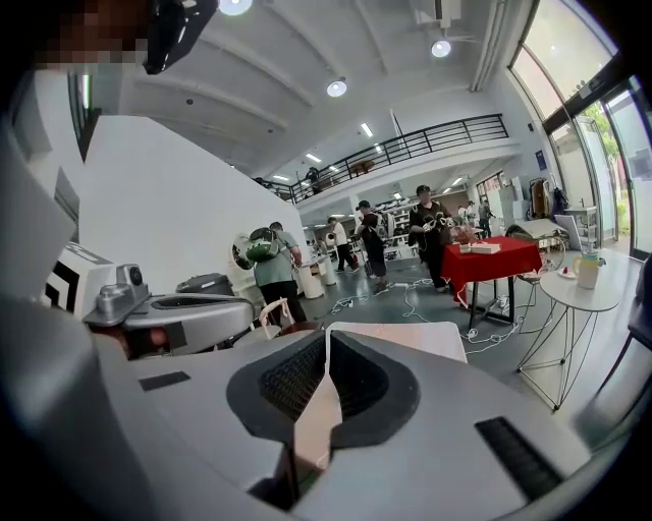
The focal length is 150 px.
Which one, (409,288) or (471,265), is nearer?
(471,265)

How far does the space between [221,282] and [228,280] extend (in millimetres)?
121

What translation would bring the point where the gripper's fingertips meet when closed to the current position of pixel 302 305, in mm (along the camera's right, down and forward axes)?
(-493, 927, 2771)

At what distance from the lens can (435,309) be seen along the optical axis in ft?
5.282

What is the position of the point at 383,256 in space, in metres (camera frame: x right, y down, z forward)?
(0.956, 0.028, 2.559)

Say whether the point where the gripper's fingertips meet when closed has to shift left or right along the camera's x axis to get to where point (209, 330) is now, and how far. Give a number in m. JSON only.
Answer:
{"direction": "left", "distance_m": 0.080}

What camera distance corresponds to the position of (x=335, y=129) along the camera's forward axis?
16.384 ft

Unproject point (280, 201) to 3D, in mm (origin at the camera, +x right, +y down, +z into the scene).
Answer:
(-1115, -1262, 3449)

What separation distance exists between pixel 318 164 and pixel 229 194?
666.8cm

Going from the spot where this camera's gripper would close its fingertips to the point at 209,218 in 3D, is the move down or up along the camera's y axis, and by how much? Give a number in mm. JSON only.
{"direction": "up", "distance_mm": 631}

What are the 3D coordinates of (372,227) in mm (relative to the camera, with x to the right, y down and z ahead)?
(728, -458, 2449)

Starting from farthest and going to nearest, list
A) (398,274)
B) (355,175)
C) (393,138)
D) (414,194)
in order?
(414,194) → (355,175) → (393,138) → (398,274)

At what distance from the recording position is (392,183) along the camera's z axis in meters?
4.425

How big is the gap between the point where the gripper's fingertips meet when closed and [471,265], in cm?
140.0

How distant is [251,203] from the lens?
108.28 inches

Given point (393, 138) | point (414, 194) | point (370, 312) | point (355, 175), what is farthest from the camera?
point (414, 194)

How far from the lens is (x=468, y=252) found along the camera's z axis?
41.17 inches

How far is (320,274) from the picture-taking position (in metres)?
3.024

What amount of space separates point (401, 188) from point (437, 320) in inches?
199.47

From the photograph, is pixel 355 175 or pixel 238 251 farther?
pixel 355 175

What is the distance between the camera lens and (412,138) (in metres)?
3.834

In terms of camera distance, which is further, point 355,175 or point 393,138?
point 355,175

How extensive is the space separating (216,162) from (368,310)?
3.607 m

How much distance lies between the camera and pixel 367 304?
2304mm

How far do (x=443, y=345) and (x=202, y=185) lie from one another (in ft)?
10.586

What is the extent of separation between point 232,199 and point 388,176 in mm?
4139

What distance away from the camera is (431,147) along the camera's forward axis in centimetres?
341.3
